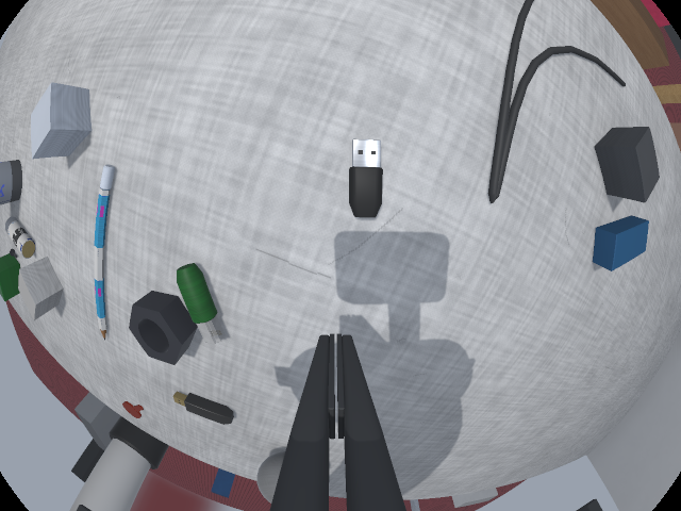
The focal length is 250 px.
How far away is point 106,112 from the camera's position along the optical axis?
0.298ft

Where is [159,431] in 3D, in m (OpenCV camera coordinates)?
(-0.209, 0.203, 0.184)

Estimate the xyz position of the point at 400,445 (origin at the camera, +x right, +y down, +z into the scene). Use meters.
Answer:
(0.052, 0.165, 0.171)

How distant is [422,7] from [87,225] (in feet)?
0.814

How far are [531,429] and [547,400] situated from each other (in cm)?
5.7

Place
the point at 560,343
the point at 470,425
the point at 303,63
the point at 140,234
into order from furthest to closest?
the point at 470,425, the point at 560,343, the point at 140,234, the point at 303,63

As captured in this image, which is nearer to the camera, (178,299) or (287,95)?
(287,95)

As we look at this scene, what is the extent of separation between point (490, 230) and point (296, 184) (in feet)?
0.326

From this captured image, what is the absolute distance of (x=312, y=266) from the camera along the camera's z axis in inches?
4.74

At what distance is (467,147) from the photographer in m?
0.102

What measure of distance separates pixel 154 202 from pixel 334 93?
0.360ft

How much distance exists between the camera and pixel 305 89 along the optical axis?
3.75 inches

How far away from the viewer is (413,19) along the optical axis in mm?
81

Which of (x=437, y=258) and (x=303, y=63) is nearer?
(x=303, y=63)

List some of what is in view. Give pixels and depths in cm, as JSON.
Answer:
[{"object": "key", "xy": [133, 409], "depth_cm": 17.0}, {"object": "block", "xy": [614, 242], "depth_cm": 9.4}, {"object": "pencil", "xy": [100, 244], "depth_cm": 11.1}, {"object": "nut", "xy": [168, 320], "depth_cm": 11.1}, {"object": "plug", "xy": [204, 408], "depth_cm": 14.5}]

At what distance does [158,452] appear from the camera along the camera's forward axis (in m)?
0.210

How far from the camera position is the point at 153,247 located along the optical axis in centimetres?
11.8

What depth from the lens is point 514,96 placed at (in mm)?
90
